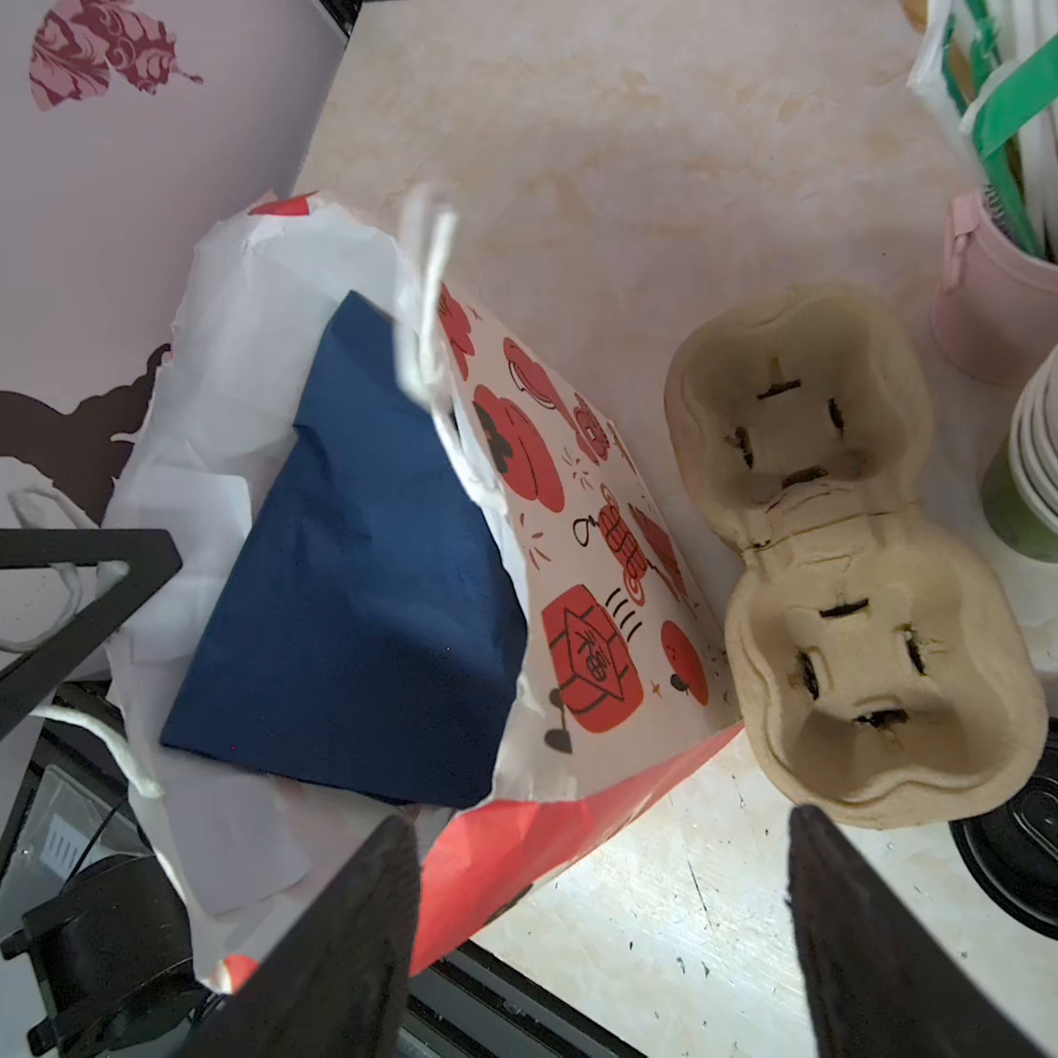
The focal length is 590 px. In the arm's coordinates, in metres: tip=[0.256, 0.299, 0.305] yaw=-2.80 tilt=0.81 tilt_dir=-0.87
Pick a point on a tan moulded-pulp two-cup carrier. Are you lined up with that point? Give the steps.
Tan moulded-pulp two-cup carrier: pixel (849, 550)
Spot straight below the gripper: (774, 737)
Error right in the picture ≈ 0.047 m
Error up in the picture ≈ 0.077 m
Picture right, in the arm's axes = (cos(yaw), sin(yaw)) = (cos(-2.80), sin(-2.80)) = (-0.942, -0.335)
Picture up, in the arm's axes = (-sin(yaw), cos(yaw)) = (0.335, -0.942)
Move = error right · picture right + error up · picture up = 0.047 · (-0.942, -0.335) + 0.077 · (0.335, -0.942) = (-0.018, -0.088) m
Goal = tip + move = (0.256, 0.299) + (-0.018, -0.088) = (0.238, 0.211) m
Distance to move = √((-0.018)² + (-0.088)²) = 0.090 m
Lined up (within 0.02 m)? 0.090 ≥ 0.02, so no
